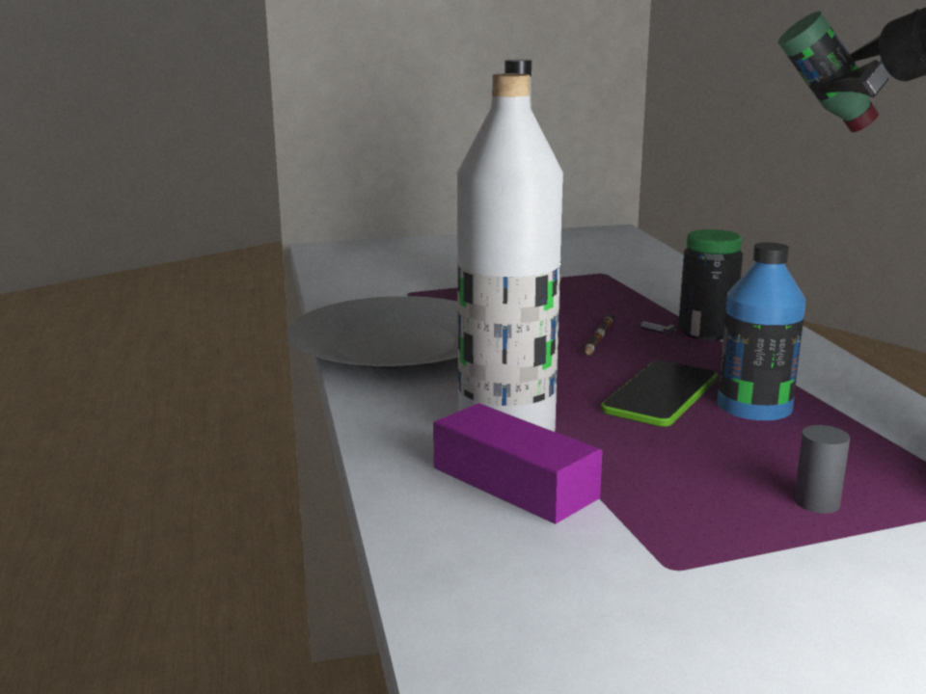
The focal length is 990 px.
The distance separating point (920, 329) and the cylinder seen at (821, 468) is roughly 113 inches.
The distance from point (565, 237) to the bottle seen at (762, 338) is 28 inches.
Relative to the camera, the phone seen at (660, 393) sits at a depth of 37 inches.
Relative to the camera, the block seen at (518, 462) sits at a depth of 29 inches.
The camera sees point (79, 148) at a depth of 159 inches.
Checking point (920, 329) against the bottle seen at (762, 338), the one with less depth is the bottle seen at (762, 338).
